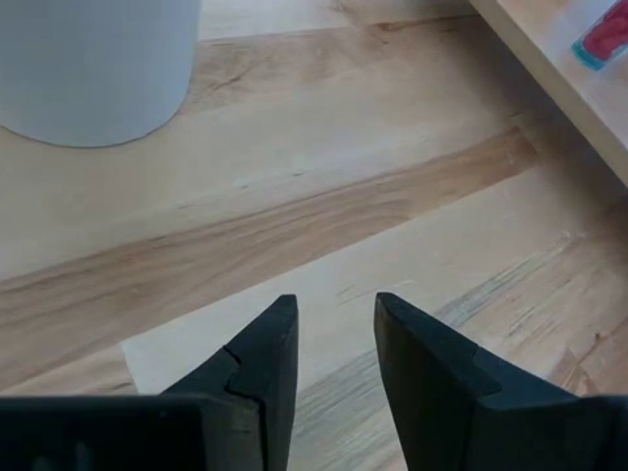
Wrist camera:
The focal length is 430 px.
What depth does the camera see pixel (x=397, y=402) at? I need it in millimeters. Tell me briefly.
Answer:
Somewhere near 89 mm.
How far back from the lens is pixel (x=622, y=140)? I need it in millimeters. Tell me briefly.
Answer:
Close to 221 mm.
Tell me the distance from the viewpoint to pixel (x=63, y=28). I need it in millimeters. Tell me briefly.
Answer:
About 115 mm.
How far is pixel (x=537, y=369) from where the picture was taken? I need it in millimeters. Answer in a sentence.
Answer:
Its depth is about 191 mm.
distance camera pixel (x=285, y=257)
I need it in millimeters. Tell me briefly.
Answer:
Around 173 mm.
